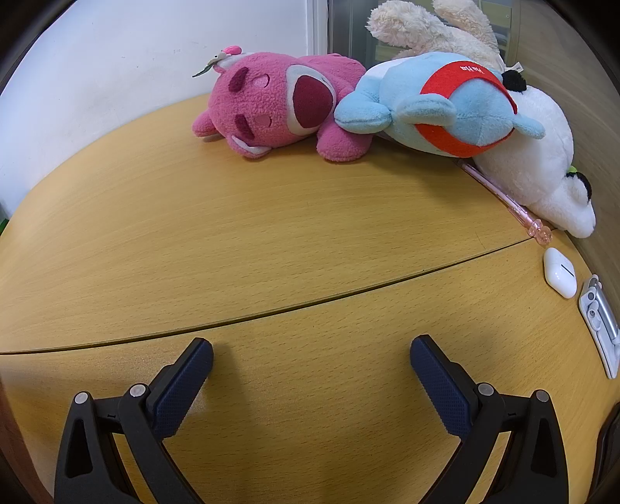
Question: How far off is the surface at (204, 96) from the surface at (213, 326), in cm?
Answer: roughly 71.4cm

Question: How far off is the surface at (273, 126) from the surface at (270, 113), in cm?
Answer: roughly 1.5cm

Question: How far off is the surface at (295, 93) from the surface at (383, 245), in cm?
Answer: roughly 15.8cm

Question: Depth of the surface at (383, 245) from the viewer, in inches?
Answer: roughly 6.4in

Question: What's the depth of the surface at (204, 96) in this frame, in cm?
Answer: roughly 51.4cm

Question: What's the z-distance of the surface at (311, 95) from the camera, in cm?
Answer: roughly 17.8cm

